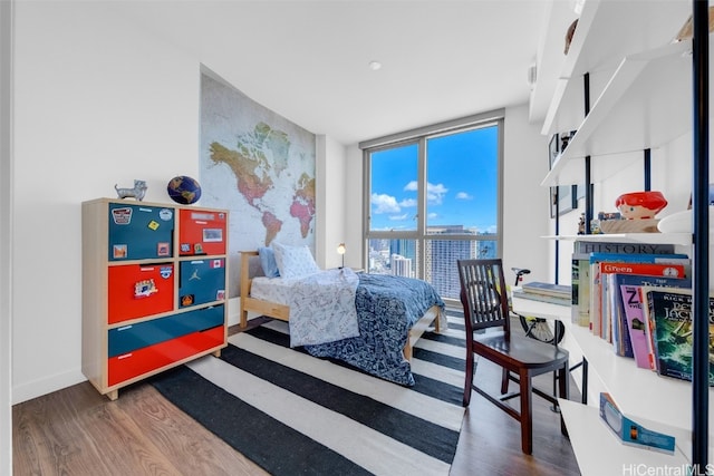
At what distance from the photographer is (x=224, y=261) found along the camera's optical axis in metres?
2.35

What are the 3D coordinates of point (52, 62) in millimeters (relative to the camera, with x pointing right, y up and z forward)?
(-2071, 1193, 1820)

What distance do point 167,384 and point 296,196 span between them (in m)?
2.74

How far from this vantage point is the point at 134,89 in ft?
7.26

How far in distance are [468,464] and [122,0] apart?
371cm

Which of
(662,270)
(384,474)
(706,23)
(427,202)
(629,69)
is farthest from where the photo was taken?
(427,202)

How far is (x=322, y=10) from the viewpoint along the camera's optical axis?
2.02 metres

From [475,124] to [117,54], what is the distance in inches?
155

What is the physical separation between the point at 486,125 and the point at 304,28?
2704 mm

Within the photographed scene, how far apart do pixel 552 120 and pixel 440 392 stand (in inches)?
70.8

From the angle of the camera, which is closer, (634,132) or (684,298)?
(684,298)

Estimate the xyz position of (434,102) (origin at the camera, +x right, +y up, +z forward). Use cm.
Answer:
(96, 168, 329)

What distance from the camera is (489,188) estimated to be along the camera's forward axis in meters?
3.74

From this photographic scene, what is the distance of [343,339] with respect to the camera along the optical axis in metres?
2.22

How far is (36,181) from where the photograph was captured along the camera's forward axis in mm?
1753

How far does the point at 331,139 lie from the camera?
4.54 m

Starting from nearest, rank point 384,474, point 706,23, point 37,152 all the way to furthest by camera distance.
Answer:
point 706,23 < point 384,474 < point 37,152

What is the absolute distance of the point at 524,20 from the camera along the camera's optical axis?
6.72 ft

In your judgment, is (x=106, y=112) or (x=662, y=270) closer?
(x=662, y=270)

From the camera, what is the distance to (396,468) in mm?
1260

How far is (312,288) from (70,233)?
179 centimetres

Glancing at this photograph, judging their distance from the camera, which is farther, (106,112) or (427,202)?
(427,202)

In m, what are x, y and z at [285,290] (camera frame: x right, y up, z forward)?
(-0.75, -0.54, 2.77)
